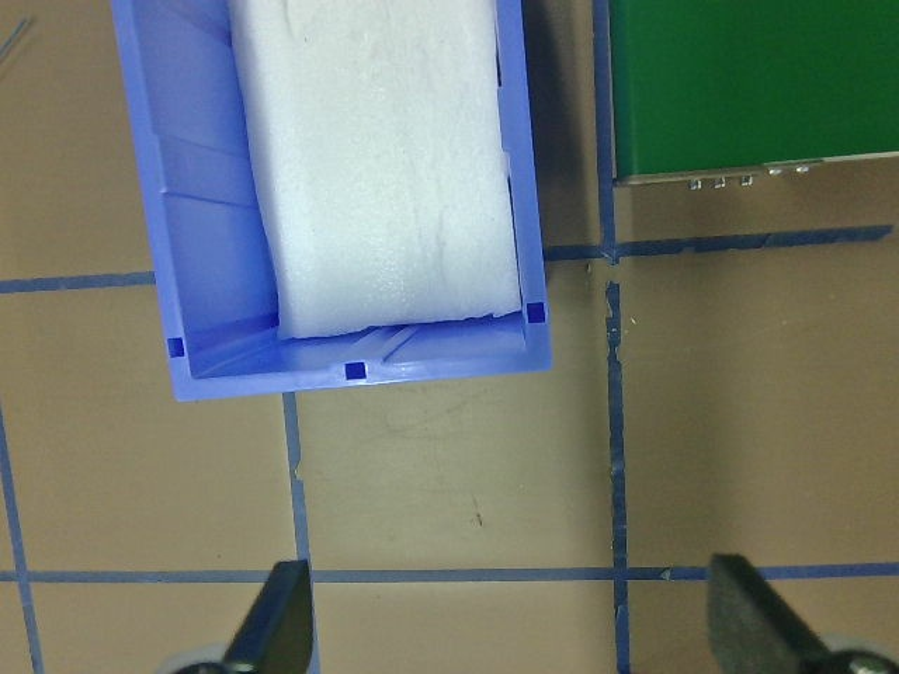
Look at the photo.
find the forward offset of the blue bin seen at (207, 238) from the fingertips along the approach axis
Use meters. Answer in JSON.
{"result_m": 0.222}
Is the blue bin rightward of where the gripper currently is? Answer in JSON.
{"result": false}
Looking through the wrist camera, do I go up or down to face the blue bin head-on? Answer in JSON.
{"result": "up"}
